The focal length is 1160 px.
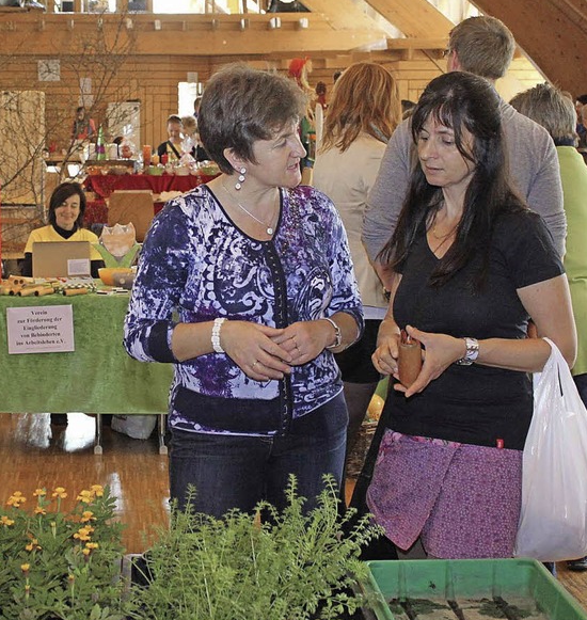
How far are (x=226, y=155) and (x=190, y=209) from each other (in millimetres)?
122

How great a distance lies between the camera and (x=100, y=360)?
529 cm

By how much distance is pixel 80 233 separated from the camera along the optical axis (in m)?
6.44

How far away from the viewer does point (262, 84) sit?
2095 mm

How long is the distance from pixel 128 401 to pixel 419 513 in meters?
3.29

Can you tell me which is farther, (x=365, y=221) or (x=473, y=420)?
(x=365, y=221)

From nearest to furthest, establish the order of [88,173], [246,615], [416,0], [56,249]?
1. [246,615]
2. [56,249]
3. [88,173]
4. [416,0]

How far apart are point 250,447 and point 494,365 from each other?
0.48 m

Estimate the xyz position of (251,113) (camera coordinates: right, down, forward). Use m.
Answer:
(-0.08, -0.35, 2.09)

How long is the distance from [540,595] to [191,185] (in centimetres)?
887

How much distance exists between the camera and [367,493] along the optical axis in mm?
2309

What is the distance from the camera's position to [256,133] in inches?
82.6

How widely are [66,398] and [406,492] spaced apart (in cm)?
336

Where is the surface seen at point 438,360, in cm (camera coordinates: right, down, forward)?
(26, 9, 206)

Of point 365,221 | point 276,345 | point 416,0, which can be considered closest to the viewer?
point 276,345

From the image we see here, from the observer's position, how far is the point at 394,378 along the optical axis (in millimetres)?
2308

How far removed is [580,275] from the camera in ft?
11.5

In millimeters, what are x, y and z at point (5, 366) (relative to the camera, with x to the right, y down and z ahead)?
(-1320, 260, 5310)

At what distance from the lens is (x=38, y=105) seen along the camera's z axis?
9.41m

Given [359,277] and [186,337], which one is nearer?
[186,337]

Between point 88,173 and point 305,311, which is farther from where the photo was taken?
point 88,173

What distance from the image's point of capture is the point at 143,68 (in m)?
18.4

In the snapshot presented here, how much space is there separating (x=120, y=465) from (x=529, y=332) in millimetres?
3003
